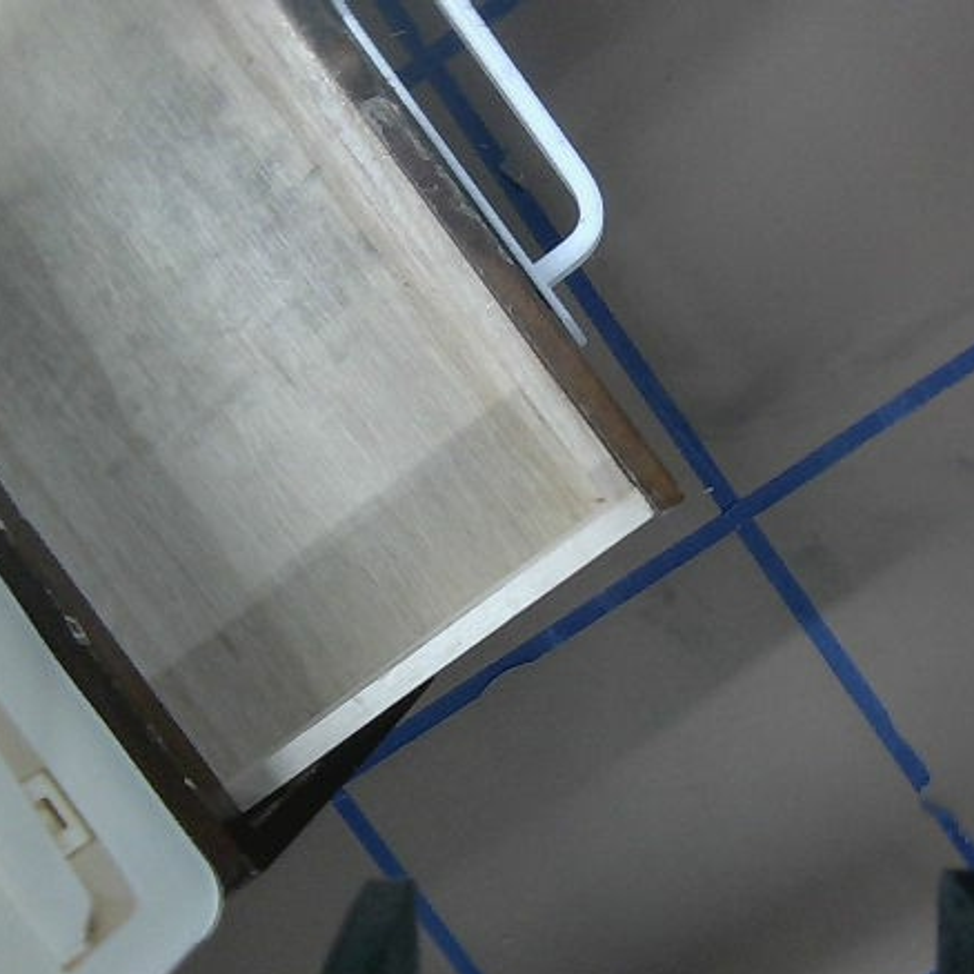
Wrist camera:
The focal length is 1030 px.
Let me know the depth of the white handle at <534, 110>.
30.1 cm

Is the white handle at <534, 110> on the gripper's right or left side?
left

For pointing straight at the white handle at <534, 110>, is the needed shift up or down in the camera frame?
up

